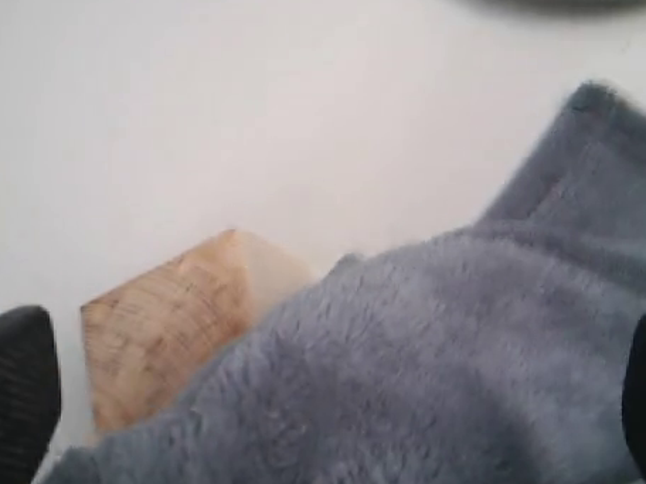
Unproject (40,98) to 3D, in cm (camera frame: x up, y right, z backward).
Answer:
(9.5, -18.6, -46.0)

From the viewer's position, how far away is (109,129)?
1.415 feet

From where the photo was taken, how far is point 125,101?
1.419 feet

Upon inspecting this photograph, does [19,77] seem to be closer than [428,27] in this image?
No

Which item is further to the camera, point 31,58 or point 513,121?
point 31,58

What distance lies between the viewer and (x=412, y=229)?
0.341 m

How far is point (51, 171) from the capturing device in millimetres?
441

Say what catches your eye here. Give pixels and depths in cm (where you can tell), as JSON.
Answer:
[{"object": "cube", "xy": [159, 321], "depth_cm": 29.0}, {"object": "towel", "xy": [446, 399]}]

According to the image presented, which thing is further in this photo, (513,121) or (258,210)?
(258,210)

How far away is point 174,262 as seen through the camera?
294 mm

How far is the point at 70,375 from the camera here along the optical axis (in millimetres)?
398

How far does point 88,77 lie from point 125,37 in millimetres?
35

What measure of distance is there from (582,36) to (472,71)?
0.176ft

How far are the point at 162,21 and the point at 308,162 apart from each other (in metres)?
0.148

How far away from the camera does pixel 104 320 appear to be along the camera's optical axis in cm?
30.0

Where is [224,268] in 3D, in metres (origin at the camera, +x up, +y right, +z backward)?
(-0.010, -0.040, -0.283)

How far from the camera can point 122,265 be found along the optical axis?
0.404 metres

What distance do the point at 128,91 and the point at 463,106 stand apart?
0.698 ft
